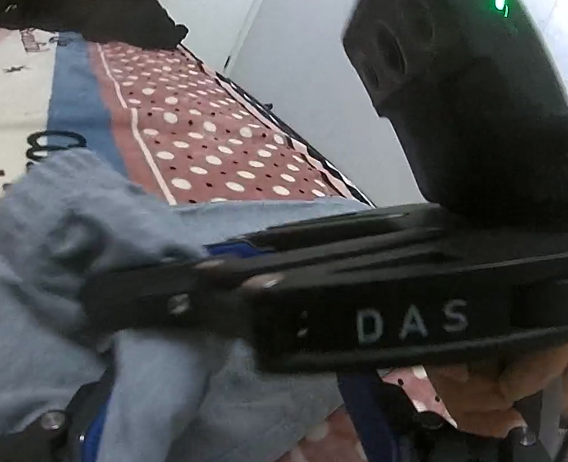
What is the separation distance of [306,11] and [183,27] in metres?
1.671

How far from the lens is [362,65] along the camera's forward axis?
0.126 meters

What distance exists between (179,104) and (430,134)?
479mm

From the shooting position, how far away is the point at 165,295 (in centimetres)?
7.9

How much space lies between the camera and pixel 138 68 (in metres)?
0.614

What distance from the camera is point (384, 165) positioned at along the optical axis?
5.869 feet

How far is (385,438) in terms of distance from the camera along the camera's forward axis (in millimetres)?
67

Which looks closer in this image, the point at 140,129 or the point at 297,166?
the point at 140,129

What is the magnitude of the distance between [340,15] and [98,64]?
72.81 inches

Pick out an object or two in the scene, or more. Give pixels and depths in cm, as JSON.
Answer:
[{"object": "patterned bedspread", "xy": [24, 142], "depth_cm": 27.8}]

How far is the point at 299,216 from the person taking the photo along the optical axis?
13.38 inches

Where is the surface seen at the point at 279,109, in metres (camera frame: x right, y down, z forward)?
(-0.017, -0.861, 2.381)

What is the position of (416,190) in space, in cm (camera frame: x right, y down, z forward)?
(66.4, -20.8, 165.8)

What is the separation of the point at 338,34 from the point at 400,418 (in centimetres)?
228.4

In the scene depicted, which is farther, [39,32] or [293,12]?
[293,12]

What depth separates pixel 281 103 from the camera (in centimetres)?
235.8

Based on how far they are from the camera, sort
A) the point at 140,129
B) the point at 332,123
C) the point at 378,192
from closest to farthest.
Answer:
the point at 140,129 < the point at 378,192 < the point at 332,123

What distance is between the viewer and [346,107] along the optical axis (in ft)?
6.383
